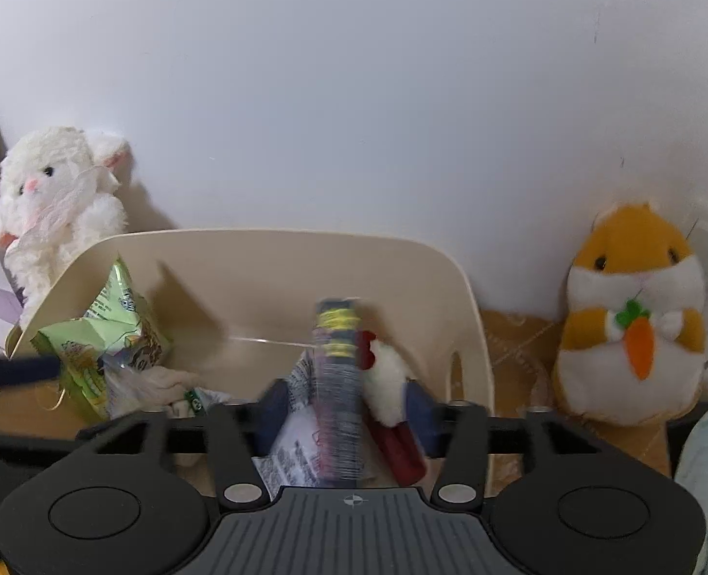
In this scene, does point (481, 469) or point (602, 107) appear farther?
point (602, 107)

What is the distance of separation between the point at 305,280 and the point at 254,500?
0.203 m

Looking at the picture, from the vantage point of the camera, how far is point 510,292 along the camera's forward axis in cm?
31.0

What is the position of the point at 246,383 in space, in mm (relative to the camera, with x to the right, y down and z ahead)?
(-89, 79, 278)

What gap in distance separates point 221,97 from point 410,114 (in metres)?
0.135

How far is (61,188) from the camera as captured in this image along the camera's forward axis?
229 mm

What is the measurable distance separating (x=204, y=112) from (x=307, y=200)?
0.108m

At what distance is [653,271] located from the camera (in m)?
0.170

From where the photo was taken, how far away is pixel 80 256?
230 mm

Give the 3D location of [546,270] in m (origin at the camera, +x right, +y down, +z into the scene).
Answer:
(0.168, -0.016, 0.280)

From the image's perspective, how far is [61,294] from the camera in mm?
215

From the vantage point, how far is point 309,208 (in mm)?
277

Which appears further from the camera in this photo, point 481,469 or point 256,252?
point 256,252

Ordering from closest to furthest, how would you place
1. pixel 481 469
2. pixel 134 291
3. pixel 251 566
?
1. pixel 251 566
2. pixel 481 469
3. pixel 134 291

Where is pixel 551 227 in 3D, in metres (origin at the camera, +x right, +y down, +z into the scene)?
(0.157, -0.049, 0.251)

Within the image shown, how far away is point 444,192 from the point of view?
0.255 m

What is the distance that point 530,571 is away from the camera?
0.033 m

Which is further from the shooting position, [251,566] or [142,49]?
[142,49]

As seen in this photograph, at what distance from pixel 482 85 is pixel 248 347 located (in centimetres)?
26.9

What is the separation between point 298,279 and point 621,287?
223 millimetres

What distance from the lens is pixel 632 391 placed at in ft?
0.601

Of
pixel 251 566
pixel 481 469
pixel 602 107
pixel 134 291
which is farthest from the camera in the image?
pixel 134 291

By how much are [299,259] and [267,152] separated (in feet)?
0.282
